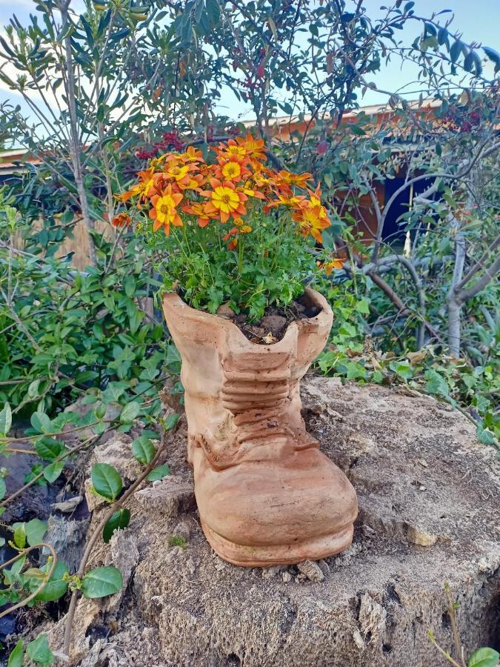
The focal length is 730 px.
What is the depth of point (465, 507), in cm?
65.8
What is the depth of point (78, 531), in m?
0.724
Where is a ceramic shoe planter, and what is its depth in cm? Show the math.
Location: (258, 442)
Edges: (223, 319), (294, 562)
Size in the image = √((294 - 223)² + (562 - 319)²) = 253 px
Real size ≈ 20.4 cm
Distance = focal length · real size / size in the image = 730 · 20.4 / 253 = 58.9 cm
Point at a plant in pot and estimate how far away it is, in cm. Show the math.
Location: (245, 346)
Edges: (212, 147), (284, 562)
Size in the image = √((284 - 212)² + (562 - 147)²) = 421 px
Real size ≈ 35.9 cm
Distance = focal length · real size / size in the image = 730 · 35.9 / 421 = 62.2 cm
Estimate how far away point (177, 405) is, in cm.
85.9
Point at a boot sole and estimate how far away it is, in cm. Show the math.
Location: (278, 550)
Edges: (215, 551), (348, 545)
Size in the image = √((348 - 215)² + (551 - 545)²) = 133 px
Real size ≈ 10.3 cm
Distance = focal length · real size / size in the image = 730 · 10.3 / 133 = 56.5 cm
